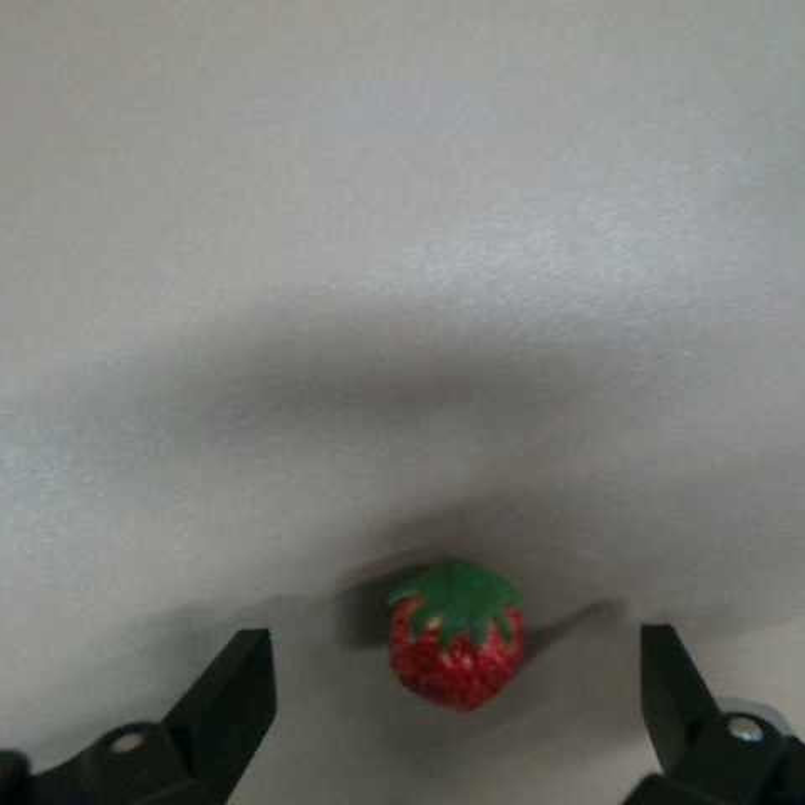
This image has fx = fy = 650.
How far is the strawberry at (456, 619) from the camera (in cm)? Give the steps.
Real size ≈ 3.3 cm
Edges: (455, 560), (459, 710)
Size in the image = √((459 − 455)² + (710 − 560)²) = 150 px
Distance from the camera = focal length × real size ÷ size in the image = 650 × 3.3 ÷ 150 = 14.3 cm
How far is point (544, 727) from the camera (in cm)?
16.5
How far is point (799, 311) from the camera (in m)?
0.153
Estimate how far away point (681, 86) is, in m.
0.147
